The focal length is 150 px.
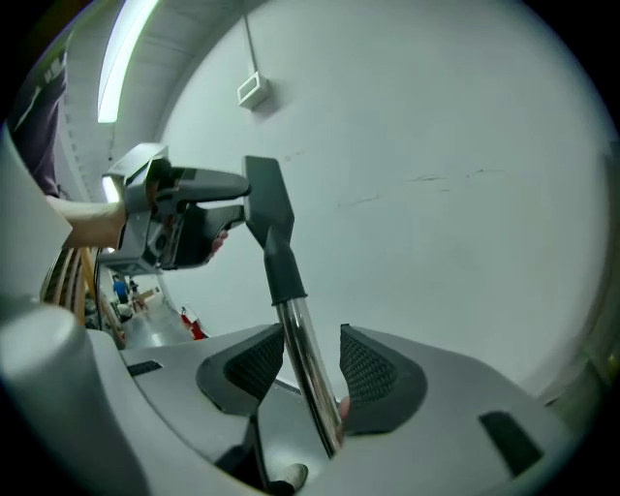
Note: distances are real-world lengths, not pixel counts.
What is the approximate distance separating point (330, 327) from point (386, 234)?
0.991ft

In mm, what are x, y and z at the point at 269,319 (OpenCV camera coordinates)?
(-152, 268, 512)

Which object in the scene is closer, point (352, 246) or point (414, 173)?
point (414, 173)

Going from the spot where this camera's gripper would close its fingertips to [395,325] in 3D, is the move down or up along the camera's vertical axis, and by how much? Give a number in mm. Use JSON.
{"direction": "down", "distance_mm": 138}

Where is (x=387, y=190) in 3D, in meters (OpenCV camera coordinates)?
(0.150, -0.112, 0.252)

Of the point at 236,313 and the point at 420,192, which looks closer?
the point at 420,192

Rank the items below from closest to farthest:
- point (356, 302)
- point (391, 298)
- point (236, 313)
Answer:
point (391, 298)
point (356, 302)
point (236, 313)

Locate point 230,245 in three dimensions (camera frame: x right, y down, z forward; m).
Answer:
(-0.307, -0.011, 0.521)

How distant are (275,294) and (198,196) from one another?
5.34 inches

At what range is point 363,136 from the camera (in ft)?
0.795

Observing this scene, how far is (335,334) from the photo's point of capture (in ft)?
1.292

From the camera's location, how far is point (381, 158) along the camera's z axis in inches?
9.48

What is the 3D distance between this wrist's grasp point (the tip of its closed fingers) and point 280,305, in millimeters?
20

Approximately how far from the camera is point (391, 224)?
0.264 m

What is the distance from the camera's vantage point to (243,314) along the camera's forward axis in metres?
0.595

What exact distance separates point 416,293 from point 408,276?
1.74 inches

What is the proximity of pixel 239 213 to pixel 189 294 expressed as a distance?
3.996 ft

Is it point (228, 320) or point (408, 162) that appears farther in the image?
point (228, 320)

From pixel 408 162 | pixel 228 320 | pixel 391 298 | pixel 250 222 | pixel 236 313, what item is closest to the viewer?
pixel 250 222

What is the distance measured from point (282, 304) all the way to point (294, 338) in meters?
0.028

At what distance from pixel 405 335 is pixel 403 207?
0.307 meters

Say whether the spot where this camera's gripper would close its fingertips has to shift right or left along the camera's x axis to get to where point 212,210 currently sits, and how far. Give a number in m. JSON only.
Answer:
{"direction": "left", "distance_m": 0.124}

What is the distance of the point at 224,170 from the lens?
1.485ft

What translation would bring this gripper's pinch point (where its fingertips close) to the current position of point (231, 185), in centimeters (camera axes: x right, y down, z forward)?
(-8.2, -12.4, 3.9)

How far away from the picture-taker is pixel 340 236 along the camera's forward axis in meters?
0.320

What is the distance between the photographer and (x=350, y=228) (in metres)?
0.306

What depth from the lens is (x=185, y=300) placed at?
106.6cm
